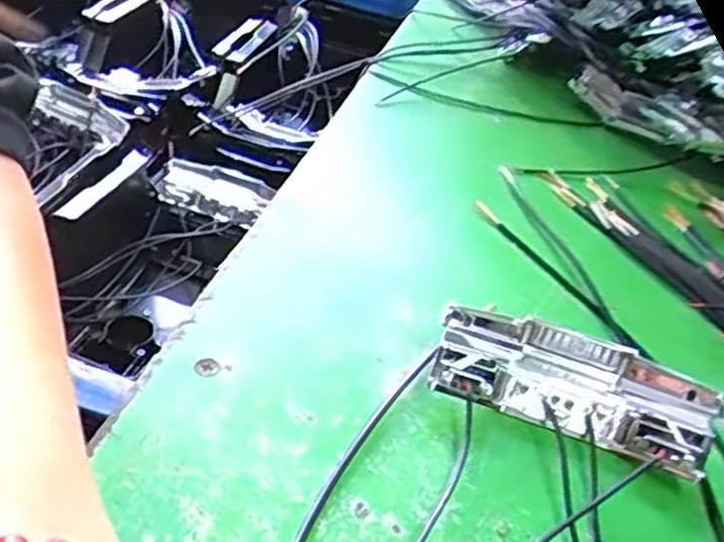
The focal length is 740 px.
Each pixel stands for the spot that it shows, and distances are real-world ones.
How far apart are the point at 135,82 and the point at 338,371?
0.444 metres

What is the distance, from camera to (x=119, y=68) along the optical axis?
0.629m

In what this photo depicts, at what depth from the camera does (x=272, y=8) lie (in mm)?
779

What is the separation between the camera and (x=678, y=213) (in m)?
0.408

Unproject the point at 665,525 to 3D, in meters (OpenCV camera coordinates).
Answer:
(0.099, 0.084, 0.248)

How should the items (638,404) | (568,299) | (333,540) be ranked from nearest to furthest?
(333,540) → (638,404) → (568,299)

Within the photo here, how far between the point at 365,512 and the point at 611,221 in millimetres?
230

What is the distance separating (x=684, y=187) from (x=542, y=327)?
19.4 cm

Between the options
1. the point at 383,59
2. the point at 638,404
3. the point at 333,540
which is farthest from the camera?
the point at 383,59

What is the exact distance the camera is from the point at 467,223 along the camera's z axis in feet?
1.257

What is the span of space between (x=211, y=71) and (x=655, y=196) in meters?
0.376

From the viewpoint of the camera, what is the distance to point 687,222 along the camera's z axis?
0.400 meters

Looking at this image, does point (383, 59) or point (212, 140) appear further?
point (212, 140)

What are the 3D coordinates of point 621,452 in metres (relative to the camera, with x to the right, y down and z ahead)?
(0.092, 0.065, 0.267)

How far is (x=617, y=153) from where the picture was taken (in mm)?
448

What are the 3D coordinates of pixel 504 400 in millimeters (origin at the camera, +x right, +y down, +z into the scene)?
(52, 47, 273)

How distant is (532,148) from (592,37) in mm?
86

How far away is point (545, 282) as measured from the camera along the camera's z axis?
34.5 cm

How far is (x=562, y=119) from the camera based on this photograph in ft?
1.573

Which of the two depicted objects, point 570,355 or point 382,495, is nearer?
point 382,495

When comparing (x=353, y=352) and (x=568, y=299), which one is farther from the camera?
(x=568, y=299)

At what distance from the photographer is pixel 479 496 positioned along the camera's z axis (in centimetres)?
24.4

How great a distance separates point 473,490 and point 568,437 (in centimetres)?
4.6
